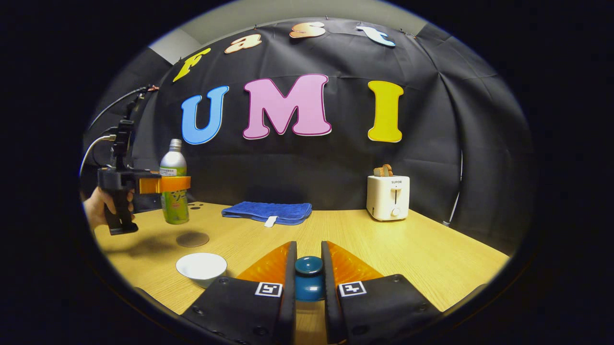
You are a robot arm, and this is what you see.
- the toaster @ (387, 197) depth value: 0.44 metres
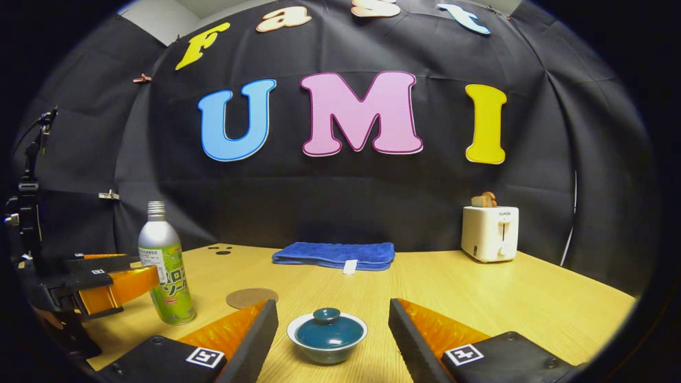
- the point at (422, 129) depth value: 0.64 metres
